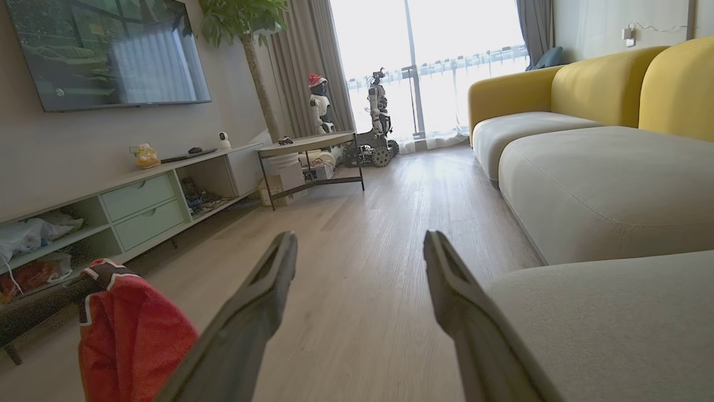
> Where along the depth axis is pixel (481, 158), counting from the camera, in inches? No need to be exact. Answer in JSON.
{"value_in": 85}
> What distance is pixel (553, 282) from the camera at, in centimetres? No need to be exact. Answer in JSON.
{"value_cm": 44}
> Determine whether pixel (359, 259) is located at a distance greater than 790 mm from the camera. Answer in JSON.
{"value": true}
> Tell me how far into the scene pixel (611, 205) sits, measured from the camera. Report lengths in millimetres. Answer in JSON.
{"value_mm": 655}
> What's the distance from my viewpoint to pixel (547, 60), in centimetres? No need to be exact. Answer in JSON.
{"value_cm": 293}
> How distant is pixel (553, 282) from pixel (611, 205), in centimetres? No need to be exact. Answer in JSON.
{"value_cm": 35}
